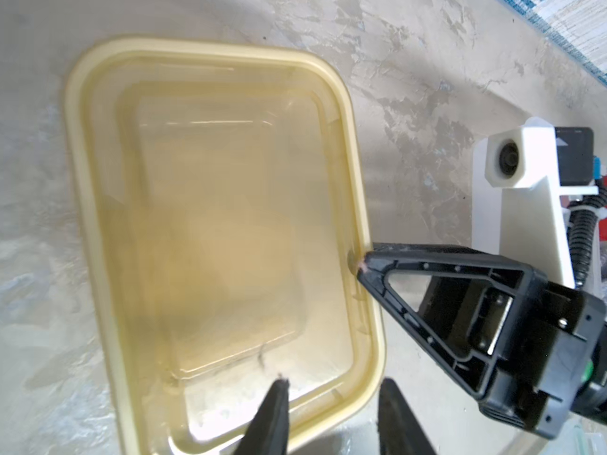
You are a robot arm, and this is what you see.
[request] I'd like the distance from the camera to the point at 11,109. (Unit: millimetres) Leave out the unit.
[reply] 169
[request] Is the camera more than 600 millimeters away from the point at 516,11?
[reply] No.
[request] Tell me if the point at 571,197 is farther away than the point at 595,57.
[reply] No.
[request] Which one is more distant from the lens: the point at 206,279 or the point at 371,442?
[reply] point at 371,442
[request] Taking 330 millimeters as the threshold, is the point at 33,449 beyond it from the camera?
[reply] No.
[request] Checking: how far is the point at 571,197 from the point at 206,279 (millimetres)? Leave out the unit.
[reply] 215
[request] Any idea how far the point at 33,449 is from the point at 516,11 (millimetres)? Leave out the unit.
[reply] 638
